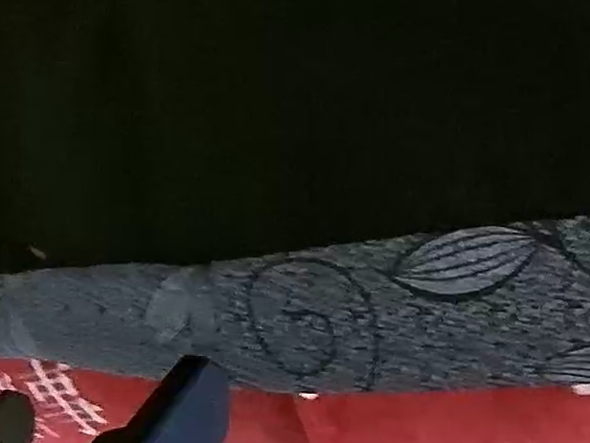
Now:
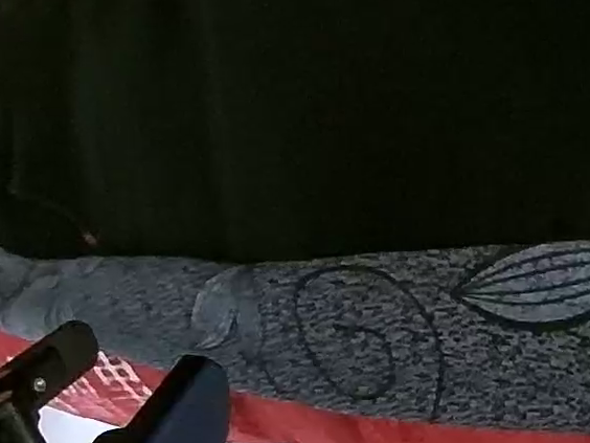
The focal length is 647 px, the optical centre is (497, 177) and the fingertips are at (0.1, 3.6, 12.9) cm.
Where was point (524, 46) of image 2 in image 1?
[443, 76]
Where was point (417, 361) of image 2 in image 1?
[356, 336]
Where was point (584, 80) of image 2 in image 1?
[490, 102]
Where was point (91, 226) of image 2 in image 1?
[36, 241]
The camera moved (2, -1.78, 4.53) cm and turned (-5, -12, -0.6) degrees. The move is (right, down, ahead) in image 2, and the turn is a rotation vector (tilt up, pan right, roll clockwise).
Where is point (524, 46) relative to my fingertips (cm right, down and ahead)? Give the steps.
Match in image 1: (443, 76)
Lens distortion: small
Without the rotation = (443, 76) rotated by (5, 12, 0.6) degrees = (581, 17)
Disparity in x = 581 - 524 = 57 px
Pixels from centre = 581 - 497 = 84 px
Depth = (focal length · move right - pixels from centre · move ahead) / disparity = (647 · 2 - 84 · 4.53) / 57 = (1294 - 380.52) / 57 = 913.48 / 57 = 16.0 cm
Right of the camera = (x - centre x) · depth / focal length = (524 - 497) · 16.0 / 647 = 0.7 cm
Down from the camera = (y - centre y) · depth / focal length = (46 - 177) · 16.0 / 647 = -3.2 cm
From the fingertips = (right, down, depth) - fingertips = (0.7, -3.2, 16.0) - (0.1, 3.6, 12.9) = (0.6, -6.8, 3.1) cm
Between the fingers? no
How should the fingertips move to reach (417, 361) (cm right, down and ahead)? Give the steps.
Match in image 1: (356, 336)
Lens distortion: small
Without the rotation = (356, 336) rotated by (5, 12, 0.6) degrees = (494, 273)
Disparity in y = 273 - 361 = -88 px
Pixels from centre = 273 - 177 = 96 px
Depth = (focal length · move down - pixels from centre · move ahead) / disparity = (647 · (-1.78) - 96 · 4.53) / (-88) = (-1151.66 - 434.88) / (-88) = -1586.54 / (-88) = 18.0 cm
Right of the camera ≈ -2.3 cm
Down from the camera ≈ 5.3 cm
From the fingertips = (right, down, depth) - fingertips = (-2.3, 5.3, 18.0) - (0.1, 3.6, 12.9) = (-2.4, 1.7, 5.1) cm
Between the fingers? no
